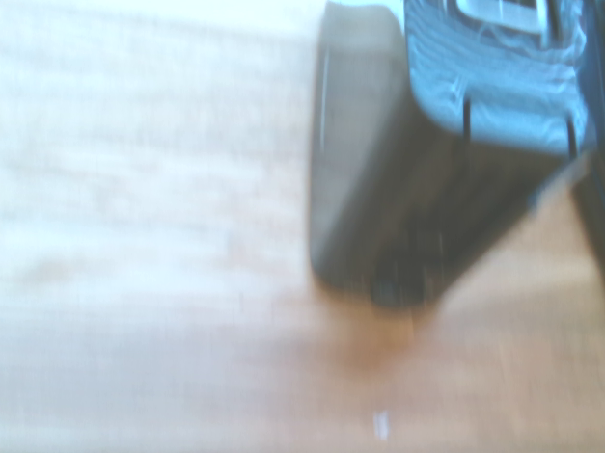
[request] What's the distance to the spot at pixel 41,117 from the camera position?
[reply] Around 0.321 m.
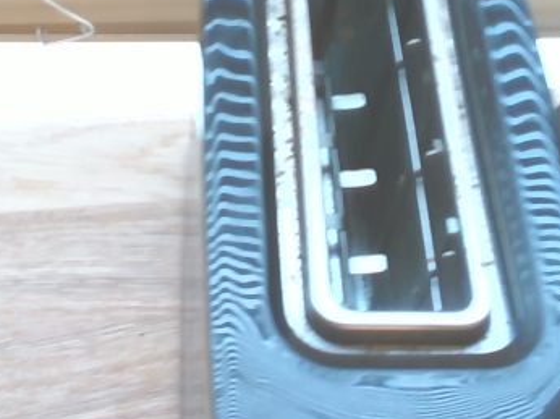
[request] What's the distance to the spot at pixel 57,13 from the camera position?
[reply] Around 0.435 m.
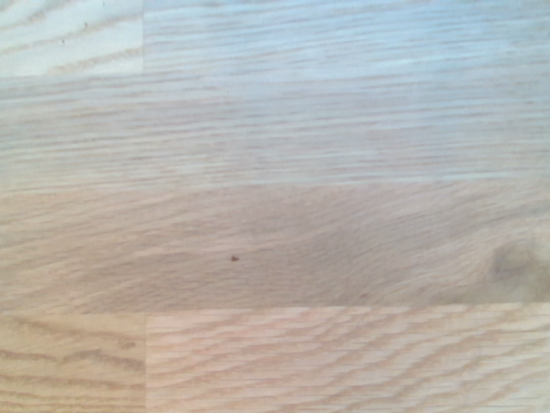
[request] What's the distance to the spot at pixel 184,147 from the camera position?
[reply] Around 0.193 m.
